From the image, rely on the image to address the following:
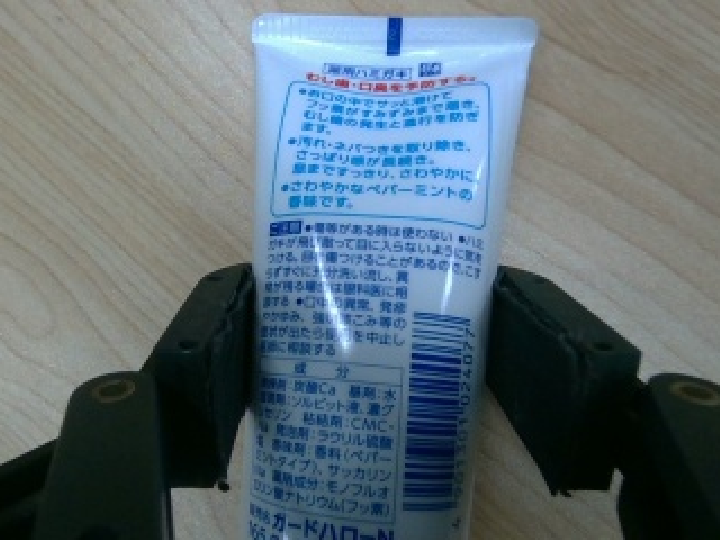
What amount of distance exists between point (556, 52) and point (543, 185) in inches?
1.19

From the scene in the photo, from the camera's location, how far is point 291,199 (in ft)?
0.299

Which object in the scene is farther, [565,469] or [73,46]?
[73,46]

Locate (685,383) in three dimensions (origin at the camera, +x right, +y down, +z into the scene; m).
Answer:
(0.043, 0.015, 0.067)

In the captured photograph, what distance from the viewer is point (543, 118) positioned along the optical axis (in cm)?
11.2

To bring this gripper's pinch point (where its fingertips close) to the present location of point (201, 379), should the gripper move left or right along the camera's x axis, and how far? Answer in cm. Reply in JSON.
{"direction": "left", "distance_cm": 2.2}

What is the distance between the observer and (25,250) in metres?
0.117

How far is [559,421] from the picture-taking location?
7.1cm

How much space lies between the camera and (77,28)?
0.119 meters

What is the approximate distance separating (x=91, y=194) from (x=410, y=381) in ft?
0.297

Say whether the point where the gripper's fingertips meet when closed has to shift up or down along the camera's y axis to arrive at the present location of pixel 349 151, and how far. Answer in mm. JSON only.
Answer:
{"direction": "up", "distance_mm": 29}

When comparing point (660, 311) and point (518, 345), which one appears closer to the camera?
point (518, 345)

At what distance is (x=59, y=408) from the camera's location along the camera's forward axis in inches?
4.49

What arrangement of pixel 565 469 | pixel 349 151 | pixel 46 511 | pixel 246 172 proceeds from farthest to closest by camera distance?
pixel 246 172, pixel 349 151, pixel 565 469, pixel 46 511

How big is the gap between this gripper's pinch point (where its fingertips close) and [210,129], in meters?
0.055

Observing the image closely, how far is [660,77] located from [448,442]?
0.301ft

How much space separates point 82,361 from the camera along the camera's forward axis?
0.114m

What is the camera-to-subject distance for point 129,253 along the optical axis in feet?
0.378

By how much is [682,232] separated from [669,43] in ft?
0.137

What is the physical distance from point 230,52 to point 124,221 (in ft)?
0.159

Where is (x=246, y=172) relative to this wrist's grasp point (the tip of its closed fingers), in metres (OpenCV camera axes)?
(-0.028, -0.030, 0.002)

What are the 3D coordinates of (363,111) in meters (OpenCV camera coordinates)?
(0.001, -0.033, 0.101)

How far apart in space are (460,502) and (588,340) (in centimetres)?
3.6

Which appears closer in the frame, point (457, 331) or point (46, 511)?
point (46, 511)

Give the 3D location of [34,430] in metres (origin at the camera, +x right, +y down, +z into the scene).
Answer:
(-0.080, 0.040, 0.114)

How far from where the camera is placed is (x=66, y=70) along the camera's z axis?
0.389 feet

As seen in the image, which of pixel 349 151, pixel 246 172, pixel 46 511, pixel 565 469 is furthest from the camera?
pixel 246 172
